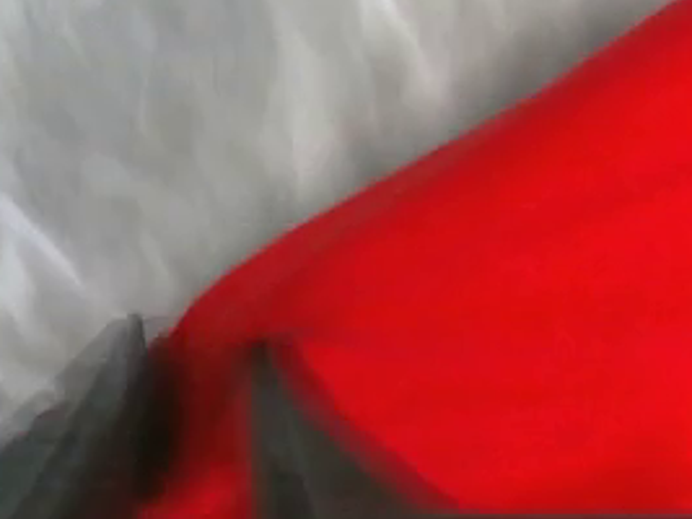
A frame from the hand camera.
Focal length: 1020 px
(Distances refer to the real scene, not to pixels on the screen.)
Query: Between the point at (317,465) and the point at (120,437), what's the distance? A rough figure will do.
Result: 2 centimeters
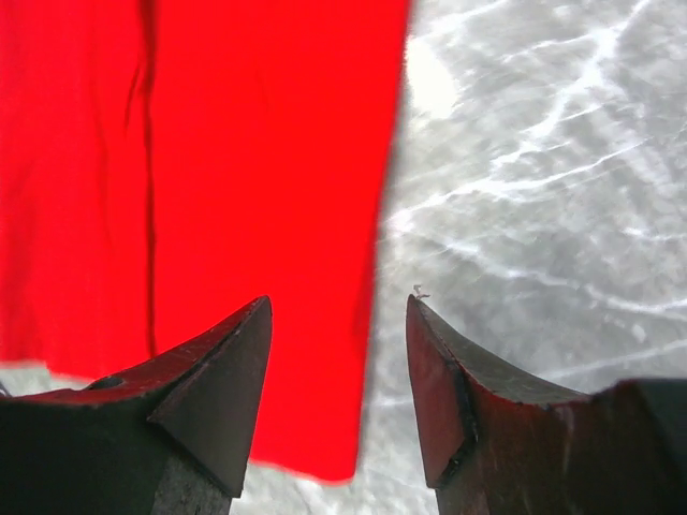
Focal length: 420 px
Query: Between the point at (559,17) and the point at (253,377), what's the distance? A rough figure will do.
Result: 20 centimeters
